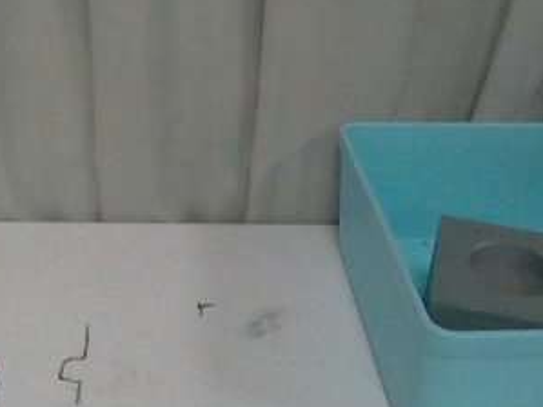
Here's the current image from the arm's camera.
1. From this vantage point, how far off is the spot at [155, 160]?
about 0.564 m
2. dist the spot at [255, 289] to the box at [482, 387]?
about 0.202 m
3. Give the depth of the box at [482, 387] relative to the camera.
about 0.373 m
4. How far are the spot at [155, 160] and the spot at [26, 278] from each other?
about 0.133 m
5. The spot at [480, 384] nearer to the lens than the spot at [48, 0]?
yes
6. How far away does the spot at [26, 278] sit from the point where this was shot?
about 0.528 m
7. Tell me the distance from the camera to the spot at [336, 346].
about 0.489 m
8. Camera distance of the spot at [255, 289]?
about 0.535 m
